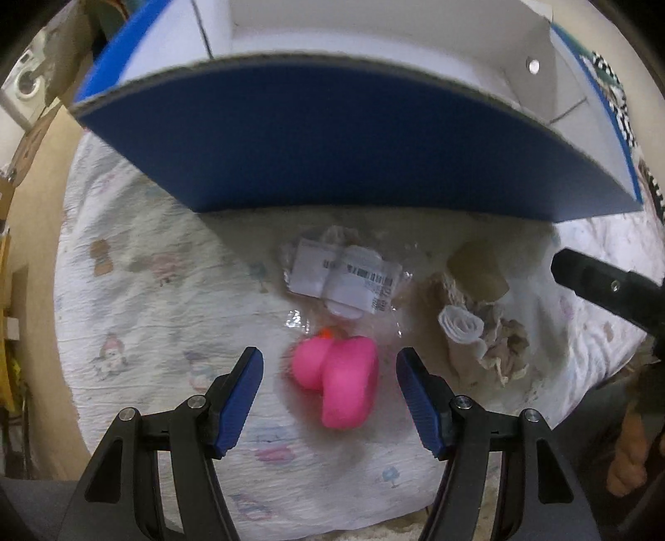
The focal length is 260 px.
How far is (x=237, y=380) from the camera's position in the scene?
86mm

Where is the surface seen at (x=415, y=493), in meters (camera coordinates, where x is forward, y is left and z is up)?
(0.122, -0.057, -0.141)

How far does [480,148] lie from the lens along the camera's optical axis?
0.07 meters

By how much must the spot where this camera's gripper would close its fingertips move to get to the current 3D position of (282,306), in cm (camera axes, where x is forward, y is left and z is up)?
(0.9, 2.6, 2.2)

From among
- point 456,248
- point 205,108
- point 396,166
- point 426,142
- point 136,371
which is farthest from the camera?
point 456,248

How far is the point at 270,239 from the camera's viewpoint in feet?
0.47

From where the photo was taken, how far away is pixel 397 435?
0.425 ft

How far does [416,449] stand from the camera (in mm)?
128

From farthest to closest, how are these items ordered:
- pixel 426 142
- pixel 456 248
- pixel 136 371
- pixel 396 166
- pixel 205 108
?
pixel 456 248 → pixel 136 371 → pixel 396 166 → pixel 426 142 → pixel 205 108

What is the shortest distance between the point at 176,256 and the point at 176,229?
0.059ft

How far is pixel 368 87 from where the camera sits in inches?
1.82

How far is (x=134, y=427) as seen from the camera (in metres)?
0.05

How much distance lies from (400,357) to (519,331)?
0.244ft

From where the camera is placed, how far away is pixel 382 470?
0.405 feet

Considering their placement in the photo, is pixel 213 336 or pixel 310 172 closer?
pixel 310 172

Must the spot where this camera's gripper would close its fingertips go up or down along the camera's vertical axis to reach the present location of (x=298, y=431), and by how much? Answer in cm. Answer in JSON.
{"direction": "down", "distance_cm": 4.7}

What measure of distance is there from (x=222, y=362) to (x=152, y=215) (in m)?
0.11

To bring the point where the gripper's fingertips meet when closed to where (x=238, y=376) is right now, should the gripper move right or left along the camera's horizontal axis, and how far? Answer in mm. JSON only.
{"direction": "left", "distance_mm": 34}

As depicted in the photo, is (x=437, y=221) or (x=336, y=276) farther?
(x=437, y=221)

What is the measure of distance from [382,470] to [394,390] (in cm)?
5.3

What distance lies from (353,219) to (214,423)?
0.433 feet

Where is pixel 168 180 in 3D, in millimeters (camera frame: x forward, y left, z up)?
(89, 70, 45)

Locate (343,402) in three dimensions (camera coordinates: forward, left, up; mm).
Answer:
(103, -6, -51)

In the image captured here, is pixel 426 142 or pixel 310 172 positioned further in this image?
pixel 310 172

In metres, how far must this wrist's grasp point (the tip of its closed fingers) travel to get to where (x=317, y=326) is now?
0.02

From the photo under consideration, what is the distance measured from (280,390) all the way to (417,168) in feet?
0.42

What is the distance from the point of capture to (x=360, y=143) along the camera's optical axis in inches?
2.97
